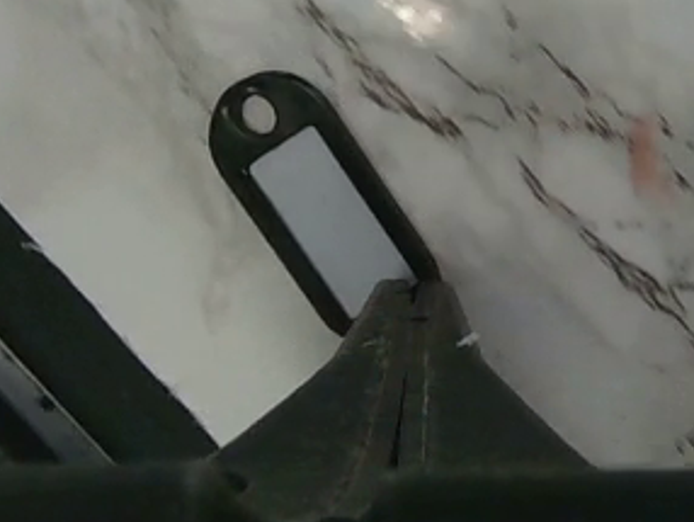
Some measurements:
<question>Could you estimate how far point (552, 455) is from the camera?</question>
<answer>I'd estimate 0.082 metres.</answer>
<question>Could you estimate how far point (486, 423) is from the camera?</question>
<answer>I'd estimate 0.090 metres.</answer>
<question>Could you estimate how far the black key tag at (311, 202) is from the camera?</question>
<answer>I'd estimate 0.152 metres.</answer>
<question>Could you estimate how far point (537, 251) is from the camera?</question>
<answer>I'd estimate 0.144 metres.</answer>
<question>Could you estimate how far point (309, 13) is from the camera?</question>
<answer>I'd estimate 0.140 metres.</answer>
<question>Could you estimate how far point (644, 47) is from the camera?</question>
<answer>I'd estimate 0.128 metres.</answer>
